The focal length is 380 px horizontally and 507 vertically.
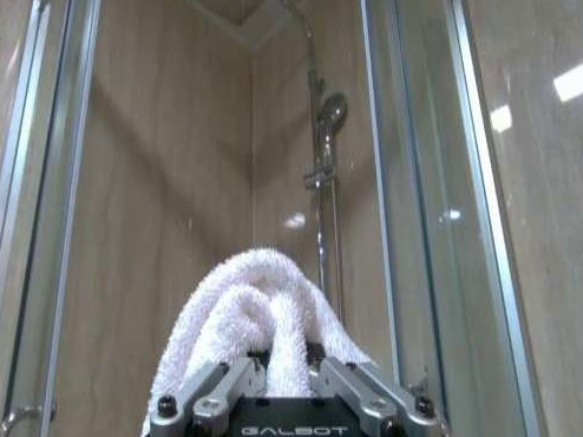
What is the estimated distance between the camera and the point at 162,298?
1196 mm

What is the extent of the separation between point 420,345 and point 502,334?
1.196ft

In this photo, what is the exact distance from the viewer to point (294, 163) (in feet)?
4.774

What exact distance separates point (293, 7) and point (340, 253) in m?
0.765

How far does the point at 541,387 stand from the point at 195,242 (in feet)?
3.345

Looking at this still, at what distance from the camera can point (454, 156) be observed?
0.949 meters

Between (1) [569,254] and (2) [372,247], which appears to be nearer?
(1) [569,254]

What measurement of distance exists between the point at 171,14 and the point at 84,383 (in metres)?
1.067

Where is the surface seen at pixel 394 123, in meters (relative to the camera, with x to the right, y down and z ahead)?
(0.188, -0.131, 0.723)

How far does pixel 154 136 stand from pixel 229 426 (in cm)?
129.4

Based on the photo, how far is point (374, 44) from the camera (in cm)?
77.1

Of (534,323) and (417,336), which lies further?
(534,323)

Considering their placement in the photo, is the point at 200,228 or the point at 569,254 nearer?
the point at 569,254

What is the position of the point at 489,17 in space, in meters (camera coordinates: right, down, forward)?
(0.529, -0.405, 1.076)

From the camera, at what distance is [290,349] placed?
17.8 cm

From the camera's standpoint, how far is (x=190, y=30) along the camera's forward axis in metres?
1.543

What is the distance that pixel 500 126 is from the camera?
993mm

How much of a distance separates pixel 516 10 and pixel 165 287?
3.774 ft

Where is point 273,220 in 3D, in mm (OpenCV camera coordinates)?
(-74, 5, 1473)

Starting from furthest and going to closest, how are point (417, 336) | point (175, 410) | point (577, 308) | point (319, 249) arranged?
1. point (319, 249)
2. point (577, 308)
3. point (417, 336)
4. point (175, 410)

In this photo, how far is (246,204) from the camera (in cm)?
155.8

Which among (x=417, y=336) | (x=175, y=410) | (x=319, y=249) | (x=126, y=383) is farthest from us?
(x=319, y=249)

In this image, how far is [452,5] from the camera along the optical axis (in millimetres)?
1116
